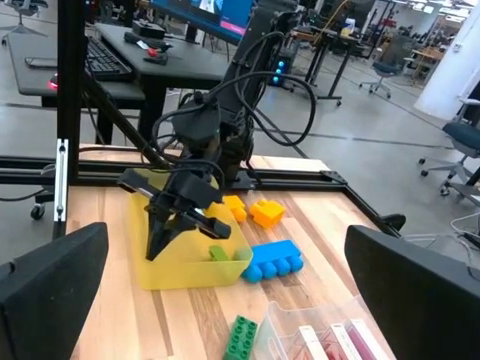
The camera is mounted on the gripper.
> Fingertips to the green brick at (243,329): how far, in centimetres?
Around 40.7 cm
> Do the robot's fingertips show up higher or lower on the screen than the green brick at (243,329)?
Higher
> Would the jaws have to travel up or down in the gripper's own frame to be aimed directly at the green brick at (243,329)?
Down
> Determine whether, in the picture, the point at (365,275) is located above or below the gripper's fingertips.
Below
